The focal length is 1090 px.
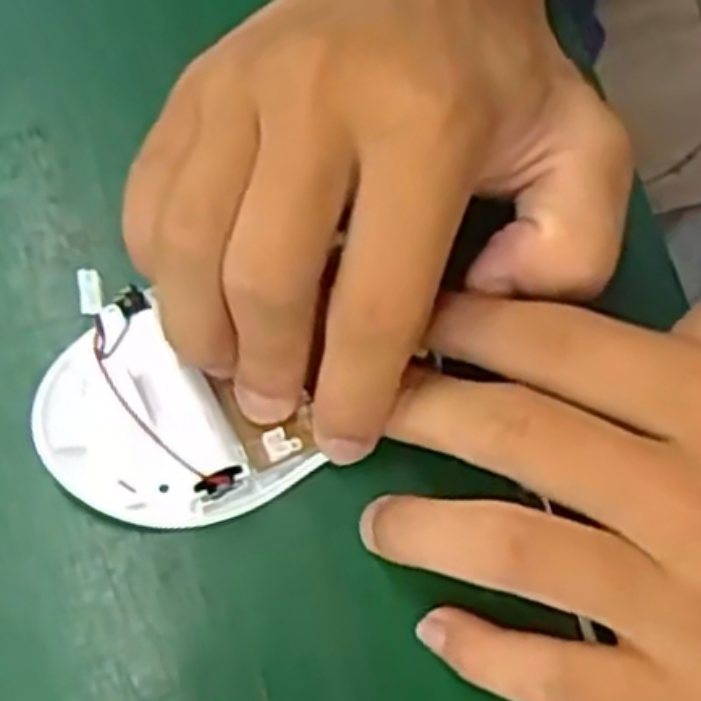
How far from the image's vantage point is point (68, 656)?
0.782 feet

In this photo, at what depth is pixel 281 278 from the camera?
0.218 m

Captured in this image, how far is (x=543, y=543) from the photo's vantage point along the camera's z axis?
0.706 feet

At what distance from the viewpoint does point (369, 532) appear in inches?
9.82

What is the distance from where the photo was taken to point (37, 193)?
0.284 m

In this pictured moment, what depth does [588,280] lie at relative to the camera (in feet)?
0.803

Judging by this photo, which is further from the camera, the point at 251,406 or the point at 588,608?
the point at 251,406

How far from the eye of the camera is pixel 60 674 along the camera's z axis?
0.776 ft

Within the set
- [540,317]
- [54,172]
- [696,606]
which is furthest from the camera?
[54,172]

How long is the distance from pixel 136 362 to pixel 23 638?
0.225 ft

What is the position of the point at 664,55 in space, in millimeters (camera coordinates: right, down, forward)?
(343, -321, 1306)

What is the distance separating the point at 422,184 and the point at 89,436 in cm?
9.7

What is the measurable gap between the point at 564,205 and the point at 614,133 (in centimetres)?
2.1

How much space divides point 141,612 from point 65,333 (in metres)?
0.073

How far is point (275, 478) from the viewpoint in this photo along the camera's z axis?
0.256 m

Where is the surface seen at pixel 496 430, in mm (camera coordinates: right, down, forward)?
(29, 17, 226)

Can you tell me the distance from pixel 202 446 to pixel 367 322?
2.00 inches

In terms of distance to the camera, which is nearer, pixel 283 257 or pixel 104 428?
pixel 283 257

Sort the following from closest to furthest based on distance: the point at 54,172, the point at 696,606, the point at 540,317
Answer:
the point at 696,606, the point at 540,317, the point at 54,172

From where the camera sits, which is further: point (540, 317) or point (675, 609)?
point (540, 317)

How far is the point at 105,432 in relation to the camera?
256 millimetres

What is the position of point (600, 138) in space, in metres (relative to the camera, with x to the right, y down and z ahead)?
(0.053, -0.045, 0.251)
